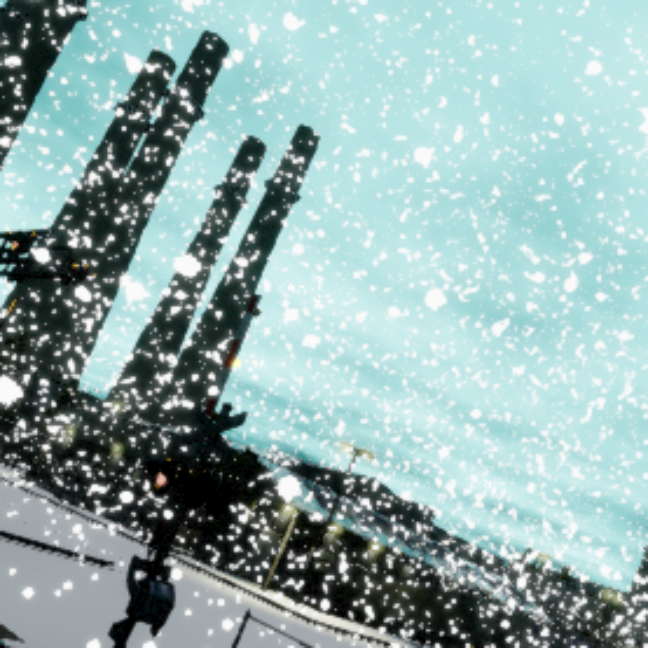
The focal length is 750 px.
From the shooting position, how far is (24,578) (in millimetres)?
21111

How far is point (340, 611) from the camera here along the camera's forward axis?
52.8 metres

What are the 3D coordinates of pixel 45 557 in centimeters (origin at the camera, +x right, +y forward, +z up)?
(-949, 2694, -840)

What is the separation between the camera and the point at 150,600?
13057 millimetres

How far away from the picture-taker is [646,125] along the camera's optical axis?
6.12ft

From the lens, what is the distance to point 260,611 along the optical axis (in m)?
34.9

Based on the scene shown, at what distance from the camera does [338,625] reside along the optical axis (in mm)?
39331

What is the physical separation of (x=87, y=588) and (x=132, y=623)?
1098 centimetres

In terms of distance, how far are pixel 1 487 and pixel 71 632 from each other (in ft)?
141

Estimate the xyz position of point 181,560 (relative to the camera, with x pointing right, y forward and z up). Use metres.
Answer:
(-8.57, 46.49, -14.95)

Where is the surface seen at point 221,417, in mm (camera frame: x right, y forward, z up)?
(-1856, 14566, -1906)

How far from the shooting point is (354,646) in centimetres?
3420

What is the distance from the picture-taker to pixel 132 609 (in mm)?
13116

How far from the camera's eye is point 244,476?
167 ft

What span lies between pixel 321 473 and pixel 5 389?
168 ft

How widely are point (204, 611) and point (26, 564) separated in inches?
268

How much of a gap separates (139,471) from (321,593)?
17.9 metres

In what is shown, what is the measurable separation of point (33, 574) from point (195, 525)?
3295 centimetres
